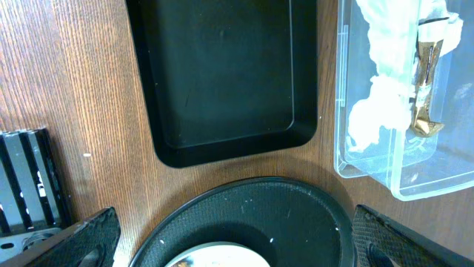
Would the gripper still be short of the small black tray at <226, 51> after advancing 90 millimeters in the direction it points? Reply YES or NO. YES.
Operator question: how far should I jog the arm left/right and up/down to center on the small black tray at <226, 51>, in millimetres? Shift it 14 millimeters to the left and 35 millimeters up.
